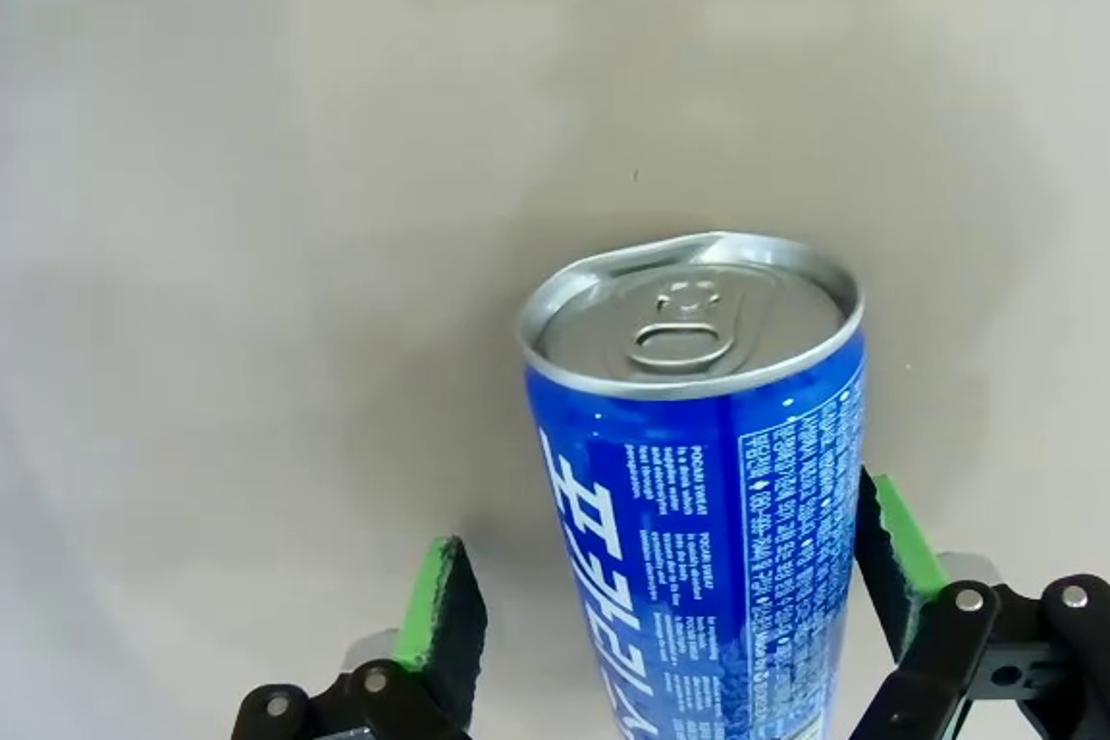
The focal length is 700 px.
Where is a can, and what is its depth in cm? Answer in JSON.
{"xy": [704, 490], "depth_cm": 8.9}
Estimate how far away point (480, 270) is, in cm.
12.4
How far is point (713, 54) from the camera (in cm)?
11.0
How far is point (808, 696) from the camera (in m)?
0.12
